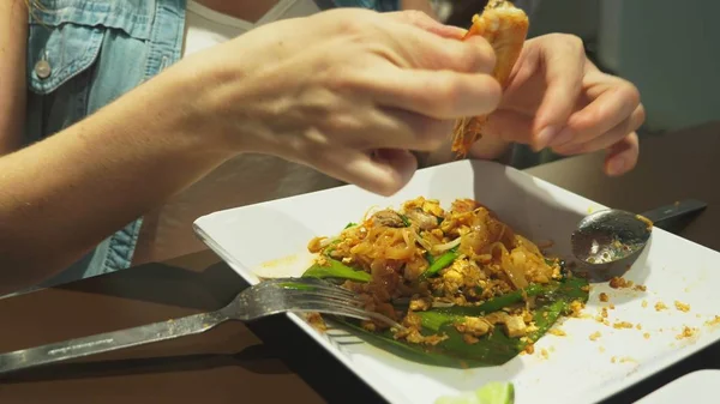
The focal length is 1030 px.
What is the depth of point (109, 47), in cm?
71.1
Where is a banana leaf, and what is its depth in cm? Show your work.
Position in the image: (455, 314)
Edges: (337, 321), (587, 297)
Apparent size = √((587 - 337)² + (321 - 297)²) = 251 px
Actual size ≈ 13.1 cm
Distance = focal length × actual size / apparent size = 1030 × 13.1 / 251 = 53.8 cm
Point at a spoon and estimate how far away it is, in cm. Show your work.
Position in the image: (624, 230)
Edges: (573, 248), (706, 204)
Apparent size = √((706 - 573)² + (248 - 204)²) = 140 px
Actual size ≈ 8.4 cm
Distance = focal length × actual size / apparent size = 1030 × 8.4 / 140 = 61.8 cm
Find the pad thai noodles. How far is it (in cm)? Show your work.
Position in the image: (447, 273)
Edges: (310, 247), (586, 297)
Apparent size = √((586 - 310)² + (297 - 247)²) = 280 px
Actual size ≈ 15.9 cm
Distance = focal length × actual size / apparent size = 1030 × 15.9 / 280 = 58.5 cm
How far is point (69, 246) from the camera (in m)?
0.60
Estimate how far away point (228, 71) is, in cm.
50.4
